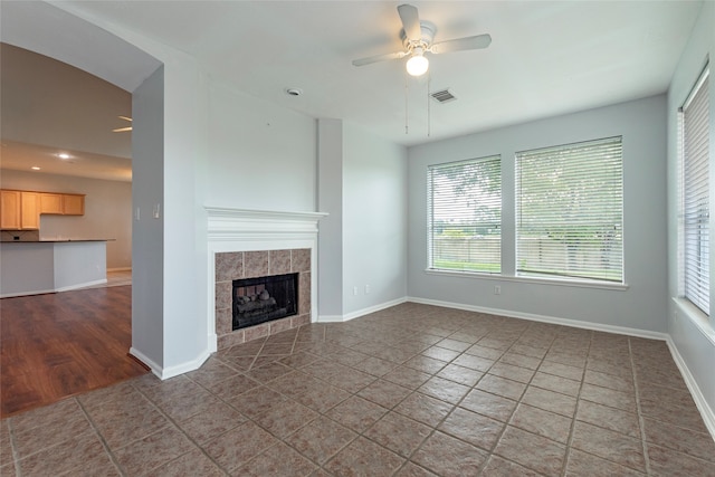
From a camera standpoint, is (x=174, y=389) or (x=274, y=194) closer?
(x=174, y=389)

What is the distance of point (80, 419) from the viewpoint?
202 centimetres

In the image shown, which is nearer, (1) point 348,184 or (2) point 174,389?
(2) point 174,389

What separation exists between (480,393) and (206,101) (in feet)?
11.5

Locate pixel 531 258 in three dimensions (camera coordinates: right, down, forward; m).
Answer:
(2.43, 0.28, 4.42)

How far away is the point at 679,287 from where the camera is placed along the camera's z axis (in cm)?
299

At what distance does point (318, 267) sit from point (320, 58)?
8.16 feet

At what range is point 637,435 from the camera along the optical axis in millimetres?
1872

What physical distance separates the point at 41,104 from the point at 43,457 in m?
4.36

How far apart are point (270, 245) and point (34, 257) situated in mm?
5564

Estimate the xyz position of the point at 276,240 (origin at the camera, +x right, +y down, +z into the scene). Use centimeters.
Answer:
(-98, 3, 382)

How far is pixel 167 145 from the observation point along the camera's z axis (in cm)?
260

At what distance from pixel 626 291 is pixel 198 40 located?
509 cm

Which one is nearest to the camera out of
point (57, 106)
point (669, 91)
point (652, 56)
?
point (652, 56)

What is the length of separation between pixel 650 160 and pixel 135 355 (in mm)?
5765

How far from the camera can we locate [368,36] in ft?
8.09

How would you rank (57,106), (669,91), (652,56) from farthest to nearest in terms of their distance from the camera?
(57,106)
(669,91)
(652,56)

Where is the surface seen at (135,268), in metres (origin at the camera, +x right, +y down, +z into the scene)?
(-2.10, 0.29, 3.00)

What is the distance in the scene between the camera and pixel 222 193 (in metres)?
3.31

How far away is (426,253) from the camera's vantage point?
17.7 feet

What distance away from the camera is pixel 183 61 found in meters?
2.70

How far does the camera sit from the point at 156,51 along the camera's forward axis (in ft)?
8.29
